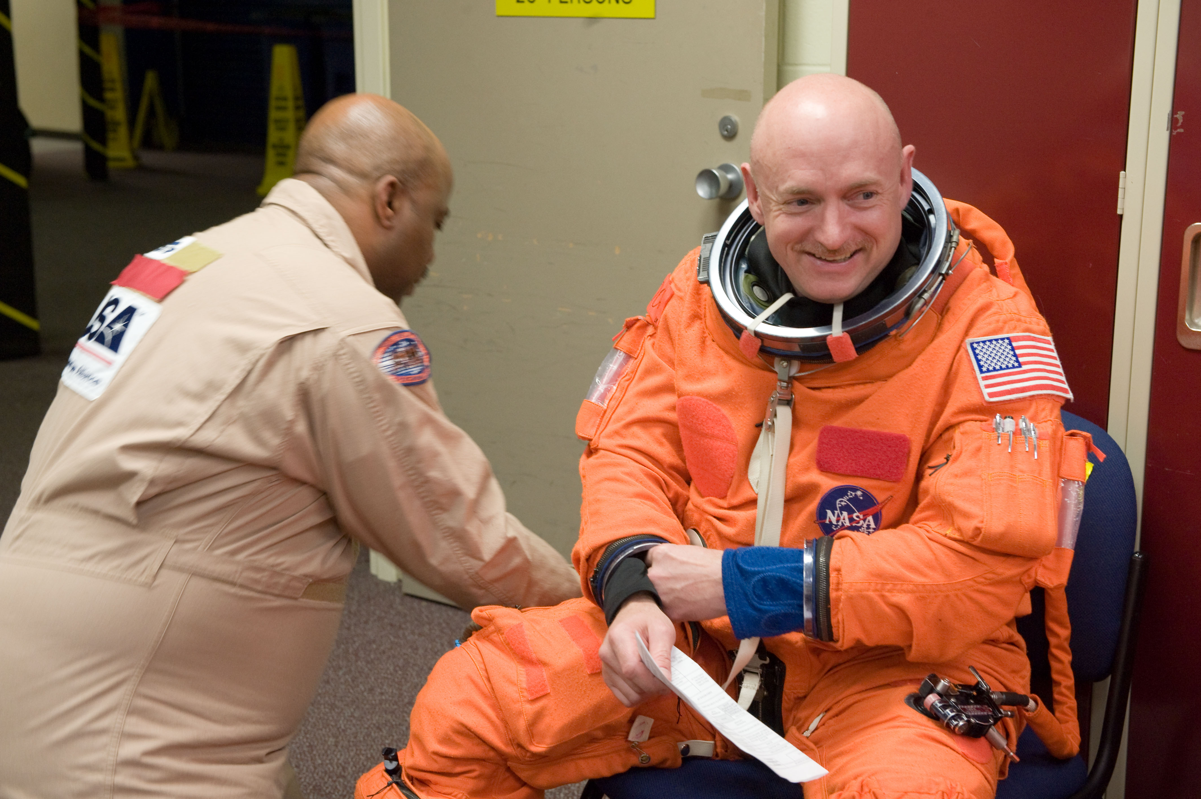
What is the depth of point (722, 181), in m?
3.437
